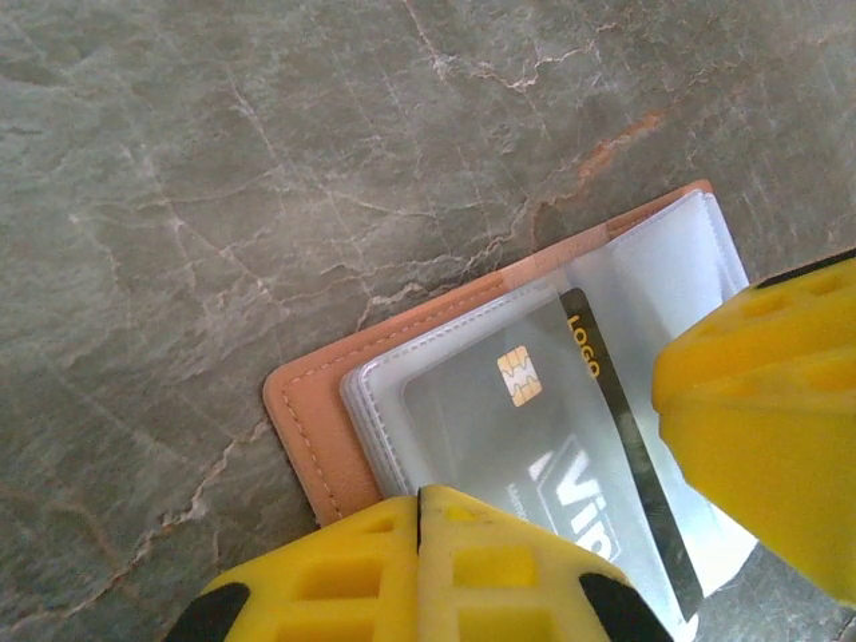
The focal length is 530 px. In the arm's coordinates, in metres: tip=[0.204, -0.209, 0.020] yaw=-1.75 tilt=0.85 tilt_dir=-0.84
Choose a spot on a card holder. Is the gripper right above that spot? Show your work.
Card holder: pixel (310, 435)
Spot straight below the gripper: (395, 508)
Offset right in the picture ≈ -0.018 m
Offset up in the picture ≈ 0.015 m
Picture right, in the arm's axes = (cos(yaw), sin(yaw)) = (cos(-1.75), sin(-1.75)) = (-0.178, -0.984)
Picture up, in the arm's axes = (-sin(yaw), cos(yaw)) = (0.984, -0.178)
Move = offset right · picture right + offset up · picture up = -0.018 · (-0.178, -0.984) + 0.015 · (0.984, -0.178) = (0.018, 0.015) m
New position = tip + move = (0.204, -0.209) + (0.018, 0.015) = (0.222, -0.194) m
Distance to move = √(0.018² + 0.015²) = 0.023 m
Lined up (within 0.02 m)? 0.023 ≥ 0.02, so no
